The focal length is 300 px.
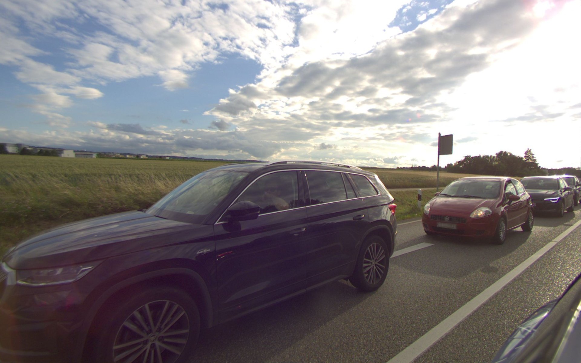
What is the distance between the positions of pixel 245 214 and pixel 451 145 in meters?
15.0

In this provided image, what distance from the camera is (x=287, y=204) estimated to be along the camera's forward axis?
3.08 metres

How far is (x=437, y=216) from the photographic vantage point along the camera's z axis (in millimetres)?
6969

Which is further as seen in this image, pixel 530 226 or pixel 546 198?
pixel 546 198

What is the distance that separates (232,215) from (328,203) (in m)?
1.28

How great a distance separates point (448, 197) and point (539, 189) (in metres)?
6.87

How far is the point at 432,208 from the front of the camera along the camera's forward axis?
7.11 metres

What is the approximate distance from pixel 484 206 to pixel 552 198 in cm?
677

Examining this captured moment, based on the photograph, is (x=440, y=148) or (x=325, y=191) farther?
(x=440, y=148)

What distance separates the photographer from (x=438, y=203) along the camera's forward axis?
719 cm

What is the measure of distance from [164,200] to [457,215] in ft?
20.0

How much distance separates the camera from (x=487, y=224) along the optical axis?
20.8 feet

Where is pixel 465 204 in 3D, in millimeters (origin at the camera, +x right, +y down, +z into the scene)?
(4021, 559, 6740)

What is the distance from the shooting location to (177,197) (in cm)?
368

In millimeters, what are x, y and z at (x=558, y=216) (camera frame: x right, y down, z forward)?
(9632, 1299, 10658)

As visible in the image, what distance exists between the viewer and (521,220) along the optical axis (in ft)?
23.6

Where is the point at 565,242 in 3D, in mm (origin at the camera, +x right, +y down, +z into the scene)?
(6006, 1343, 6477)

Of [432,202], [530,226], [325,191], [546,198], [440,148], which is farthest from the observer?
[440,148]

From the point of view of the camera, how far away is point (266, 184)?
11.2ft

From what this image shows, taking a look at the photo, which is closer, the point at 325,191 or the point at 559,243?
the point at 325,191

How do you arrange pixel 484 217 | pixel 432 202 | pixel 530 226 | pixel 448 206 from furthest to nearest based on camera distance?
pixel 530 226 > pixel 432 202 > pixel 448 206 > pixel 484 217

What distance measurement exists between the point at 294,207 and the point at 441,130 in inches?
606

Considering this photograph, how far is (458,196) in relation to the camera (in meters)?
7.23
